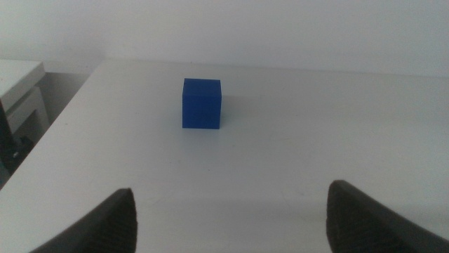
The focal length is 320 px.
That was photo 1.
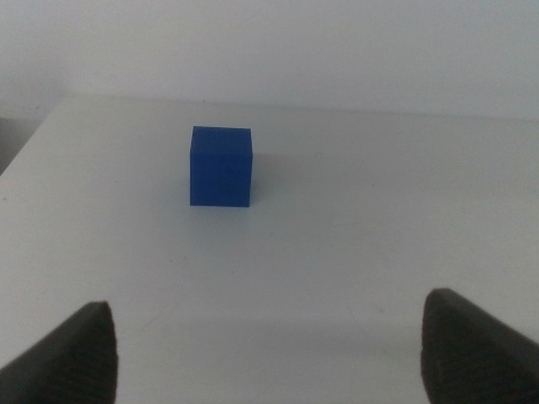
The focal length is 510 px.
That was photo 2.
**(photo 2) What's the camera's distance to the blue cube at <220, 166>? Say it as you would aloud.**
Forty-one centimetres

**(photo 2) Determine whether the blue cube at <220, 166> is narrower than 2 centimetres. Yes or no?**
No

